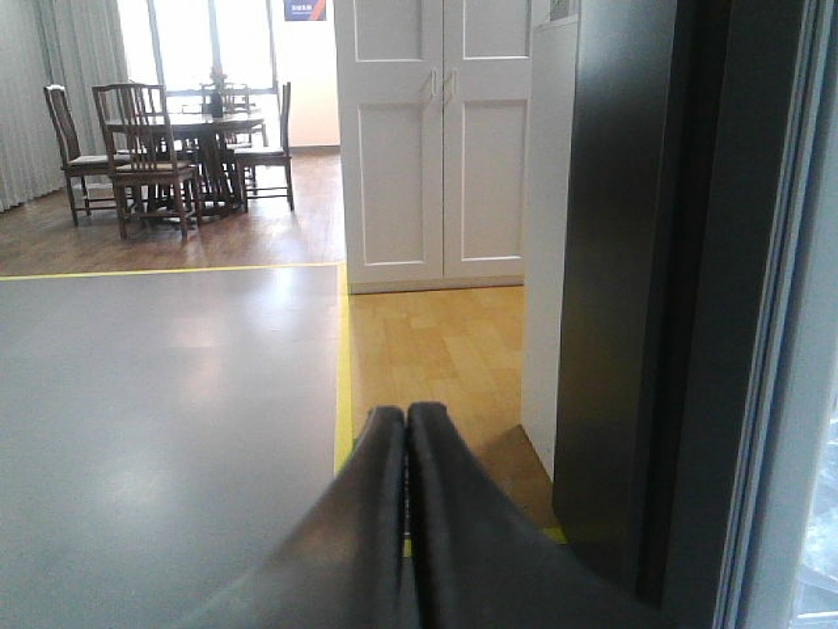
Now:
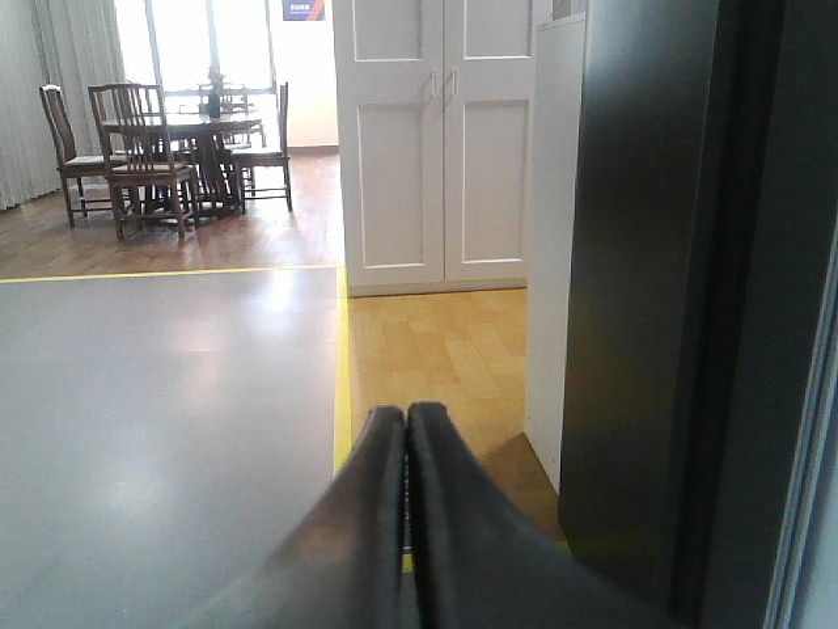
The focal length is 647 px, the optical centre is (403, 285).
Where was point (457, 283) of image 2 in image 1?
[456, 281]
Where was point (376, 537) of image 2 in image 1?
on the gripper
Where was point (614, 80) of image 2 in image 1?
[602, 81]
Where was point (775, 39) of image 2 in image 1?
[722, 47]
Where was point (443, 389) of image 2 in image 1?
[442, 383]
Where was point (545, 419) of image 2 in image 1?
[540, 412]
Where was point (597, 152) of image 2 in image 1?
[587, 150]
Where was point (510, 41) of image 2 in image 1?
[508, 41]
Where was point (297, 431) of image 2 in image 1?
[299, 424]
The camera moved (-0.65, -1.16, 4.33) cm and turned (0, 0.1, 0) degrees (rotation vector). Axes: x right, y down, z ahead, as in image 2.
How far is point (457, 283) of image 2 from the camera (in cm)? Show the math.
Match in image 1: (456, 281)
Lens distortion: small
Corrected for the turn = (456, 281) rotated by (0, -0.1, 0) degrees = (455, 281)
Parallax in x = 455 - 457 = -2 px, too small to triangulate
Estimated depth ≈ 332.8 cm
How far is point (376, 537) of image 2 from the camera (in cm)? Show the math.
Match in image 1: it moves with the camera, so can't triangulate
Estimated depth ≈ 7.5 cm
